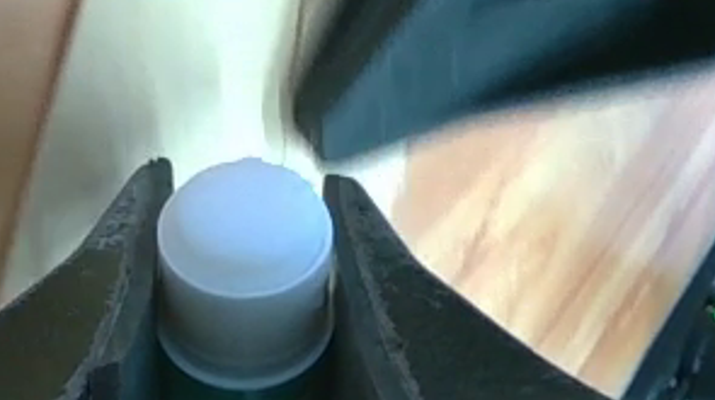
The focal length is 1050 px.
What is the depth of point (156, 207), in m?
0.13
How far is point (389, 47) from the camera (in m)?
0.17
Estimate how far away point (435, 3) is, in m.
0.17
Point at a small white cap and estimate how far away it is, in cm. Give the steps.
Pixel: (246, 231)
Edges: (244, 161), (244, 376)
Span in pixels = 376 - 161 = 215 px
Actual span: about 2.2 cm
Distance from the camera = focal length * actual span / span in pixels = 1050 * 2.2 / 215 = 10.7 cm
